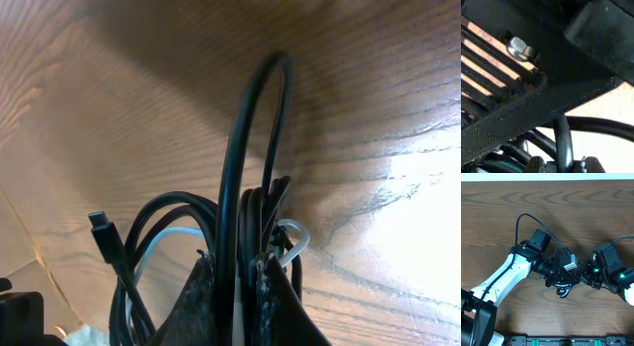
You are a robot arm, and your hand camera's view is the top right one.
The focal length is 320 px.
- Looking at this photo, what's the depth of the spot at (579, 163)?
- The spot at (579, 163) sits about 8.9 centimeters away.
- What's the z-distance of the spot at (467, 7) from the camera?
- It's roughly 7.3 centimeters from the lens.
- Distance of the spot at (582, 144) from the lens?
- It's 25.8 centimeters away.
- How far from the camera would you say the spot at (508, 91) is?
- 8.6 centimeters.
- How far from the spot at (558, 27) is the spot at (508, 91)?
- My estimate is 2.7 centimeters.
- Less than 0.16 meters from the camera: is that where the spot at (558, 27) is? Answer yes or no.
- Yes
